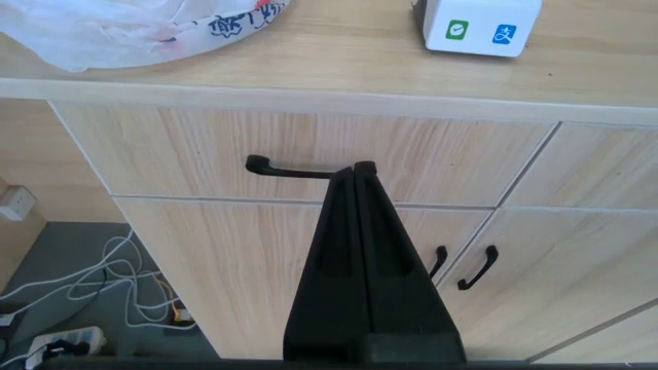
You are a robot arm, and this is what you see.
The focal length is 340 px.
Question: Along the viewing direction, how far away is pixel x=161, y=250 (inches)? A rough figure will do. Digits only.
Answer: 16

Question: From the camera's viewpoint, is the white payment box at x=482, y=26 closer in than pixel x=196, y=330? (Y/N)
Answer: Y

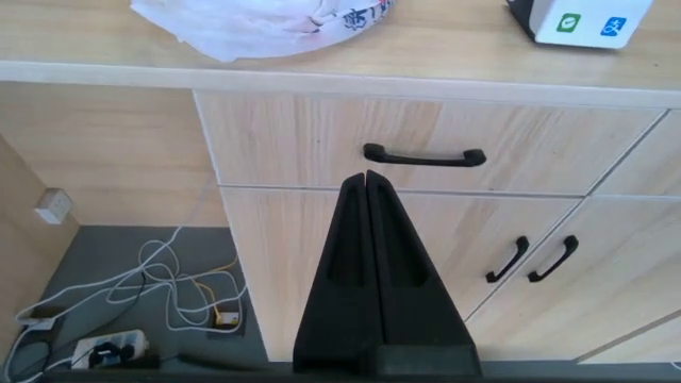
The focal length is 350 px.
Question: Along the viewing direction, how far away is pixel x=47, y=19 (inches)? A rough figure will do. Digits only.
Answer: 12

Question: From the camera's viewpoint, is pixel x=203, y=86 closer in than pixel x=140, y=312? (Y/N)
Answer: Y

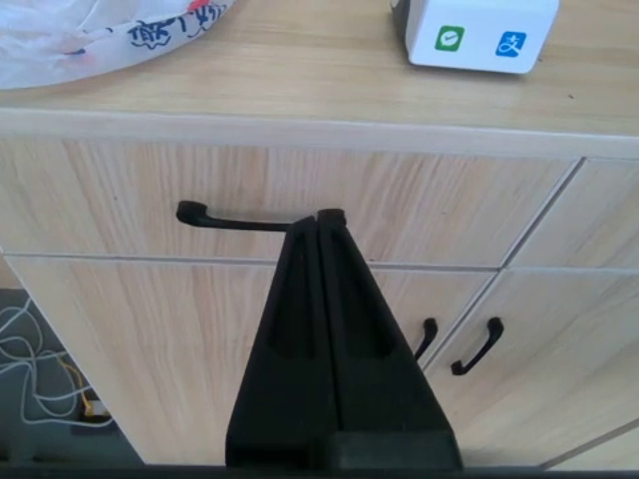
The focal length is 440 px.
Question: Along the viewing direction, how far away is the drawers at x=97, y=188 (inches)? A rough figure will do. Digits only.
Answer: 10

Question: From the camera's viewpoint, is pixel x=218, y=401 closer in than pixel x=543, y=76? (Y/N)
Answer: N

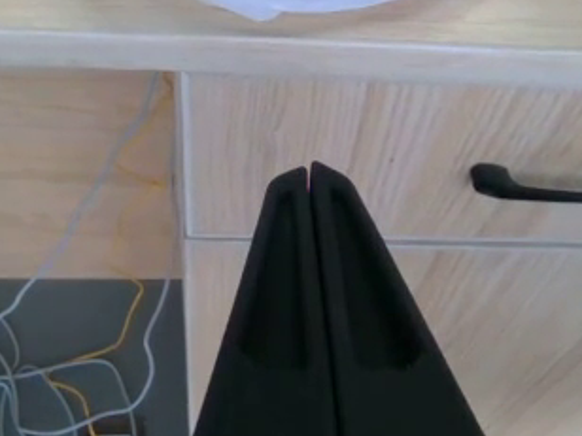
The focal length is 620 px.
Question: Along the viewing direction, how far away is pixel x=152, y=393 (inches)? A rough figure will do. Digits only.
Answer: 44

Question: From the camera's viewpoint, is pixel x=291, y=97 closer in than pixel x=456, y=308? (Y/N)
Answer: Y

